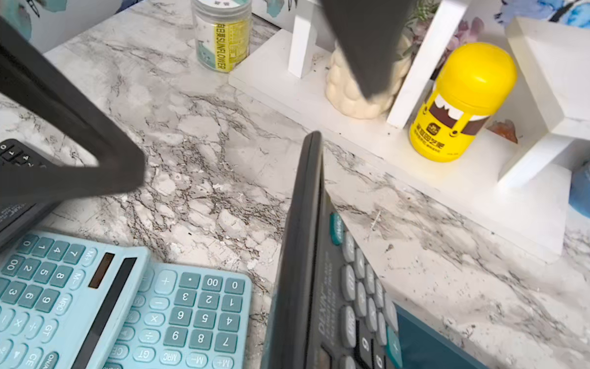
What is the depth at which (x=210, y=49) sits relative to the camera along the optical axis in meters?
0.48

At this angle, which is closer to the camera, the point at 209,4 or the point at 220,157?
the point at 220,157

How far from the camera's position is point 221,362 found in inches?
10.25

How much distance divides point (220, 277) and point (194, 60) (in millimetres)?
342

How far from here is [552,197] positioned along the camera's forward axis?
1.449ft

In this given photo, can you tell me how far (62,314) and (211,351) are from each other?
13.1 centimetres

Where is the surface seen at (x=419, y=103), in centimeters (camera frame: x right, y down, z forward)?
(17.7, -10.7, 50.0)

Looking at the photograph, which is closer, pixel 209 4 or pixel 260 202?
pixel 260 202

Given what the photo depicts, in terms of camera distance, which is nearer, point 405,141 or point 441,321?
point 441,321

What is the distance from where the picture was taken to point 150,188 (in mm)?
371

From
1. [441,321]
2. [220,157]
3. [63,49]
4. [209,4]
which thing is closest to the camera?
[441,321]

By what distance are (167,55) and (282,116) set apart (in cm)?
20.6

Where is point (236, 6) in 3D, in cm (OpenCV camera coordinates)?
(-7.9, -21.7, 44.9)

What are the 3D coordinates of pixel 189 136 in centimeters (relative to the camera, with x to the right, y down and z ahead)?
(-13.9, -5.8, 42.6)

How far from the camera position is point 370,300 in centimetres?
15.6

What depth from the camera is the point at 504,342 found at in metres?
0.34

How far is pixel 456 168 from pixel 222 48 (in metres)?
0.35

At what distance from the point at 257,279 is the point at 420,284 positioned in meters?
0.17

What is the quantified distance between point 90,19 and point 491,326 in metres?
0.73

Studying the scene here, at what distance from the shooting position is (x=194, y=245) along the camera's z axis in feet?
1.12

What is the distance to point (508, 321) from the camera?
13.79 inches

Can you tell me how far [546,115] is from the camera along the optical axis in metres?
0.30

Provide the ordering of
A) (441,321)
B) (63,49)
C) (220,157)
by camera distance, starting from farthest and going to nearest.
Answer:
(63,49)
(220,157)
(441,321)
